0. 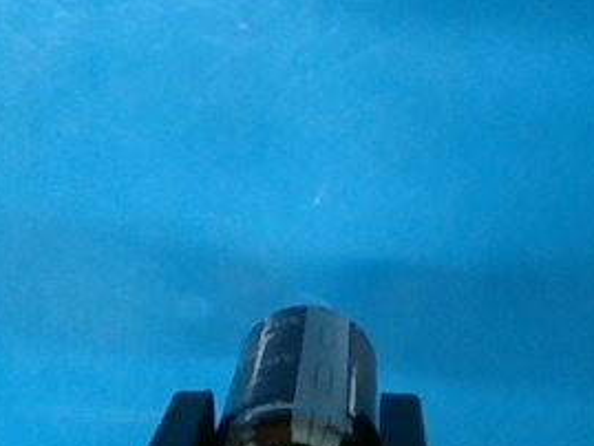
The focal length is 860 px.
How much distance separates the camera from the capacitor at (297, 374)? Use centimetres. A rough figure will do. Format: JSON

{"result_cm": 16}

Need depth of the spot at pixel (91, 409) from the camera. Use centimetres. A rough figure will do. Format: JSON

{"result_cm": 24}

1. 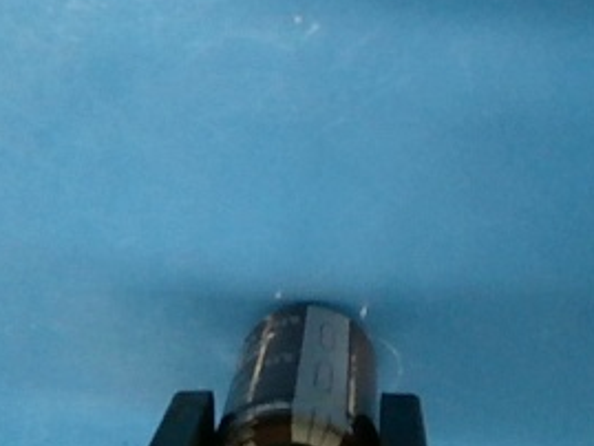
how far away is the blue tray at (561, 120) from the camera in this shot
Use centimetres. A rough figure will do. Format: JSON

{"result_cm": 17}

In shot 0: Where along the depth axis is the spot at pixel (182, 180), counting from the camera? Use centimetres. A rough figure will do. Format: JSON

{"result_cm": 22}

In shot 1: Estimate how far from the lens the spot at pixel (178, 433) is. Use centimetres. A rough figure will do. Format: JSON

{"result_cm": 15}

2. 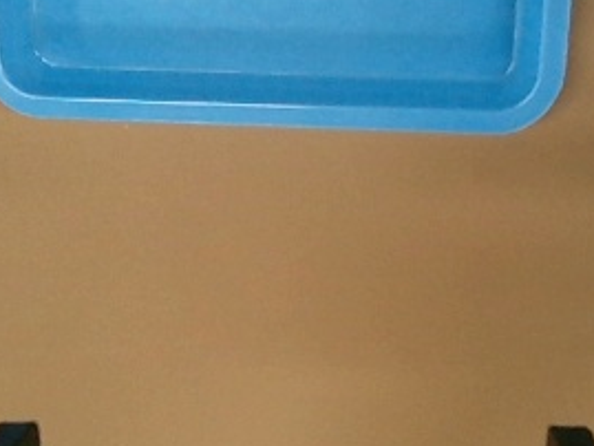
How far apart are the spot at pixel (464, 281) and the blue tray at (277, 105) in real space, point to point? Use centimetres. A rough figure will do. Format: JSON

{"result_cm": 17}

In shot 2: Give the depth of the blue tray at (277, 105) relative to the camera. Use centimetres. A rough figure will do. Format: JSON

{"result_cm": 48}

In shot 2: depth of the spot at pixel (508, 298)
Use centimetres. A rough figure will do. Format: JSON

{"result_cm": 54}

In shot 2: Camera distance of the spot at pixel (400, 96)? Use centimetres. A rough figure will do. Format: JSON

{"result_cm": 48}

